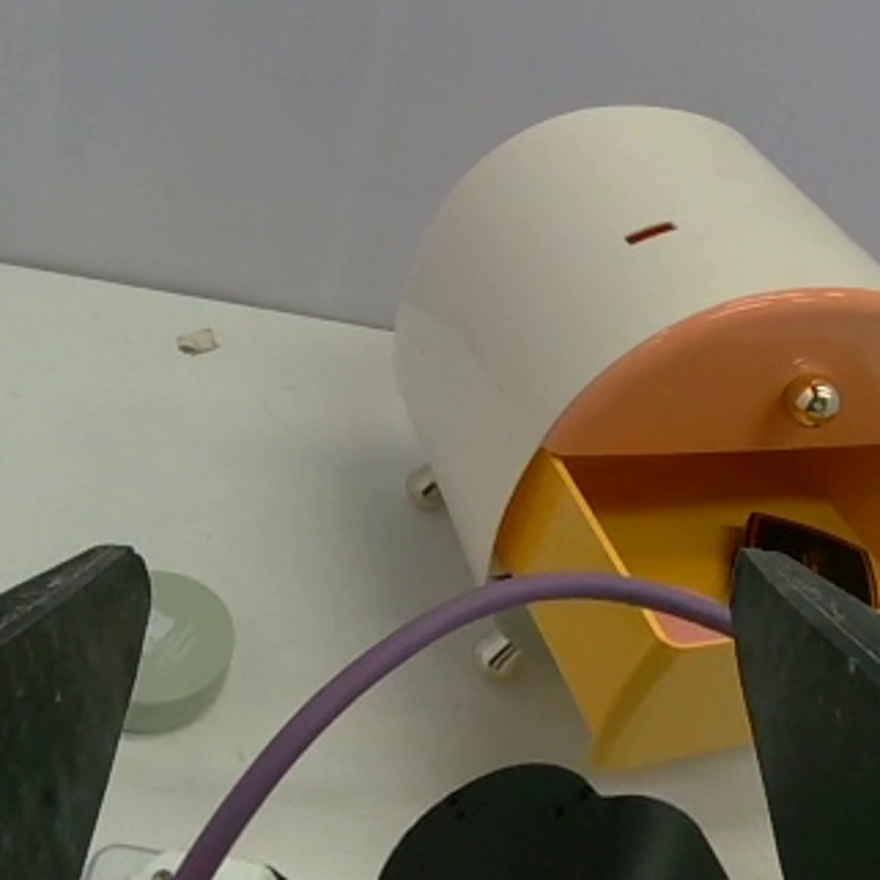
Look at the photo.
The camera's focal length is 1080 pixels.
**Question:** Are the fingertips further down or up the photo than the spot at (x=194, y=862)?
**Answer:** Up.

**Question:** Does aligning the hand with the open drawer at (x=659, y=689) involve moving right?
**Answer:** Yes.

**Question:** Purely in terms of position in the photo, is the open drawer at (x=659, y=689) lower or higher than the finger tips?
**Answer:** Lower.

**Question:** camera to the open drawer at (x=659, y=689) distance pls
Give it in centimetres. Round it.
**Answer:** 39

